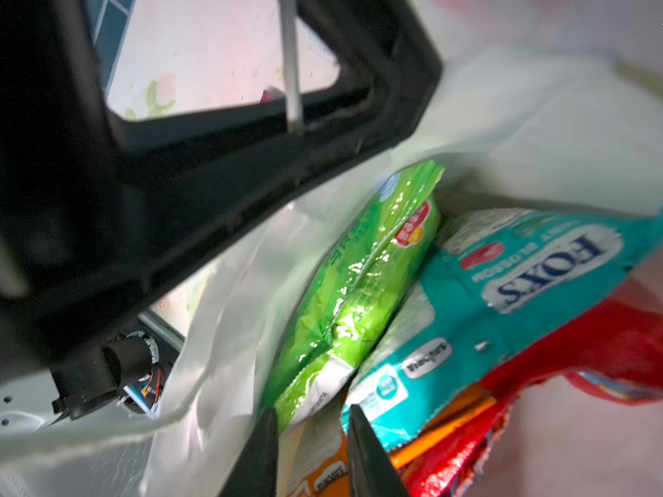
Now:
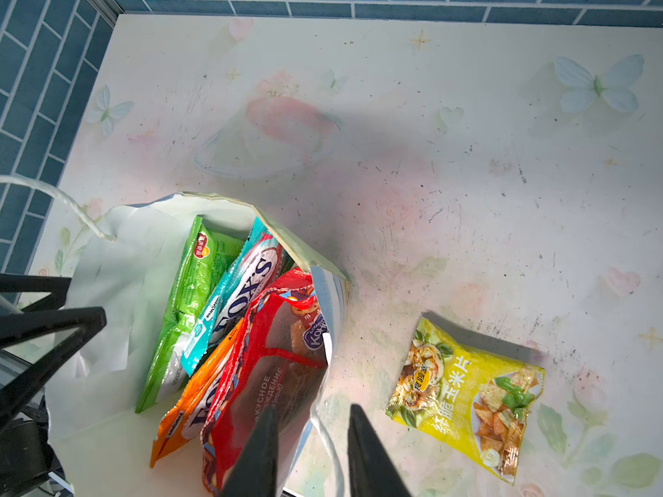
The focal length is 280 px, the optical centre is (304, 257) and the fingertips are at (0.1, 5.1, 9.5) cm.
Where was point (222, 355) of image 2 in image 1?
[434, 447]
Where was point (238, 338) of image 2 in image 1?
[474, 436]
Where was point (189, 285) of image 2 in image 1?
[365, 287]
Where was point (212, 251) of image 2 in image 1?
[426, 236]
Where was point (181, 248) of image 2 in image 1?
[358, 210]
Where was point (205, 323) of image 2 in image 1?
[403, 379]
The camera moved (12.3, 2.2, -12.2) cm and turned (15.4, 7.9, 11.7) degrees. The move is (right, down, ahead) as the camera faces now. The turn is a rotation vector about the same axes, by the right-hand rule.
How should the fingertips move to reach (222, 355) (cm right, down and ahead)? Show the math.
Same point in image 1: (434, 447)
Lens distortion: small
With the camera's turn undone = (434, 447) rotated by (-15.4, -7.9, -11.7) degrees = (464, 528)
Shift in x = 464 - 222 = 242 px
Pixels from centre = 464 - 304 = 160 px
Depth = (focal length · move right - pixels from centre · move ahead) / shift = (280 · 12.3 - 160 · (-12.2)) / 242 = (3444 - (-1952)) / 242 = 5396 / 242 = 22.3 cm
Right of the camera ≈ -6.6 cm
Down from the camera ≈ 7.3 cm
Offset = (right, down, depth) - fingertips = (-6.6, 7.3, 22.3) - (0.1, 5.1, 9.5) = (-6.7, 2.2, 12.8) cm
If I closed now, would that point be between the fingertips? no
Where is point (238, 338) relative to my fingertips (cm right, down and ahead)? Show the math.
Same point in image 1: (474, 436)
Lens distortion: small
With the camera's turn undone = (474, 436) rotated by (-15.4, -7.9, -11.7) degrees = (498, 498)
Shift in x = 498 - 238 = 260 px
Pixels from centre = 498 - 304 = 194 px
Depth = (focal length · move right - pixels from centre · move ahead) / shift = (280 · 12.3 - 194 · (-12.2)) / 260 = (3444 - (-2366.8)) / 260 = 5810.8 / 260 = 22.3 cm
Right of the camera ≈ -5.3 cm
Down from the camera ≈ 6.0 cm
Offset = (right, down, depth) - fingertips = (-5.3, 6.0, 22.3) - (0.1, 5.1, 9.5) = (-5.4, 0.9, 12.8) cm
If I closed now, would that point be between the fingertips? no
